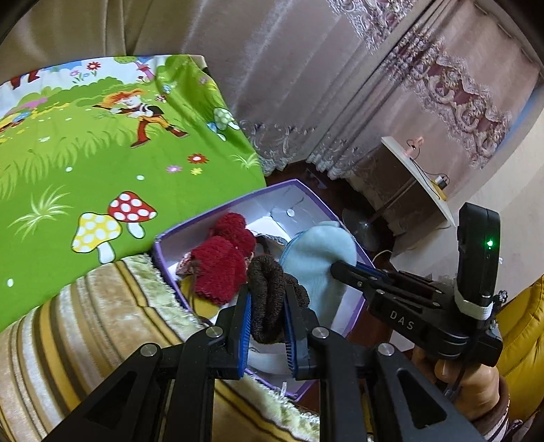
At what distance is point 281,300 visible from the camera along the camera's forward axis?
10.8 cm

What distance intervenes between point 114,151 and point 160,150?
0.256 feet

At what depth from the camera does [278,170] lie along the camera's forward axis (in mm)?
1534

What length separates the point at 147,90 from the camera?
40.9 centimetres

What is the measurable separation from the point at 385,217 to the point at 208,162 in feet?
6.02

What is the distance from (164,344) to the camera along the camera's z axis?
0.11 meters

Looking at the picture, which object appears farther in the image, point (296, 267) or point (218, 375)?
point (296, 267)

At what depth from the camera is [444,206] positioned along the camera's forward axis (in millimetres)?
1074

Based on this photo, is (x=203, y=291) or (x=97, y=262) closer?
(x=97, y=262)

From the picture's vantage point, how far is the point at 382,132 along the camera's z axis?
1.43 m

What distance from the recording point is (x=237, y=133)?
40.2 centimetres

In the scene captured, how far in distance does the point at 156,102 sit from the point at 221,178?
288 mm

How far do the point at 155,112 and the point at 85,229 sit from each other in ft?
1.00

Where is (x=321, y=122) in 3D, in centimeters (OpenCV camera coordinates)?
(33.8, -66.6, 133.2)

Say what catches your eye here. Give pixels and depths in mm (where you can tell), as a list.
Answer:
- purple box (170, 267)
- green cartoon mat (92, 147): 239 mm

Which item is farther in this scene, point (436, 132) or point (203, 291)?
point (436, 132)

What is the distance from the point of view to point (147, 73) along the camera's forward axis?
0.44m

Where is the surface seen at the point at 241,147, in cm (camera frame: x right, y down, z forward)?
(-5.7, -14.2, 40.3)
